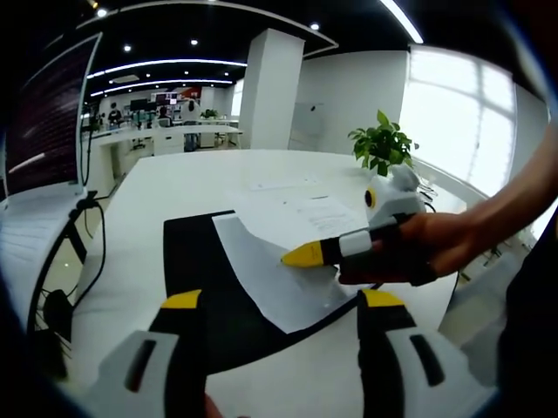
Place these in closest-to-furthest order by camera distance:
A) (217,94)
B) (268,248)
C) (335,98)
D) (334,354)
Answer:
(334,354) → (268,248) → (335,98) → (217,94)

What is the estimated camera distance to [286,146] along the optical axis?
10.319 ft

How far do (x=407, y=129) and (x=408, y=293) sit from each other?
8.422 ft

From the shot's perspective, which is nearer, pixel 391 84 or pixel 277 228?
pixel 277 228

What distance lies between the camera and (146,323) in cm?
15.0

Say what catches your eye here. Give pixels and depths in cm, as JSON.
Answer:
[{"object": "potted plant", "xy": [384, 144], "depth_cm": 81.0}]

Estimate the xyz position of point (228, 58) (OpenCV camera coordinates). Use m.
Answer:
(-1.548, -4.442, 3.901)

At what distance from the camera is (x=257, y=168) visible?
0.76m

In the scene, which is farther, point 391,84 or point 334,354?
point 391,84

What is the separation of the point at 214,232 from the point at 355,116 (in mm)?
2971

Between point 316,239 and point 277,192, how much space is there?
0.802 ft

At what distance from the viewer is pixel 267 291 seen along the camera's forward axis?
0.24 metres

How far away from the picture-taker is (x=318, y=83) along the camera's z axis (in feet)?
9.67

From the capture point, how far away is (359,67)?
2181 millimetres

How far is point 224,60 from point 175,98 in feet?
5.55

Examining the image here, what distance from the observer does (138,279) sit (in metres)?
0.20

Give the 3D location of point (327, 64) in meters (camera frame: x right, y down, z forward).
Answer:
(0.900, -2.825, 2.692)

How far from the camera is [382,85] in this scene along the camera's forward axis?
1.98m
